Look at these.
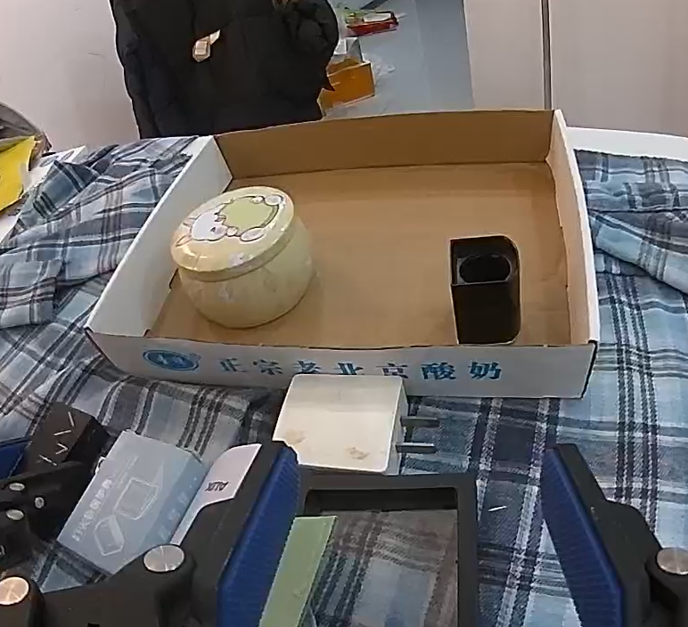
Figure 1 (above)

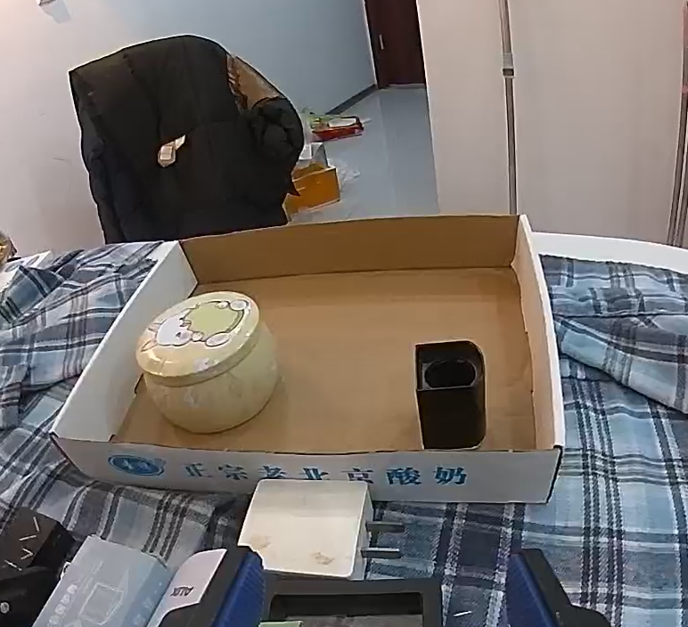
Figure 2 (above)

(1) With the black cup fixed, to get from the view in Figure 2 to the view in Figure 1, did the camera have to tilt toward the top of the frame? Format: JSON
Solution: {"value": "no"}
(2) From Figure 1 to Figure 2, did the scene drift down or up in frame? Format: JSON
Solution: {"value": "down"}
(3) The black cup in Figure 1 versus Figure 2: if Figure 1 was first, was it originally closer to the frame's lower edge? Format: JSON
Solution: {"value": "no"}
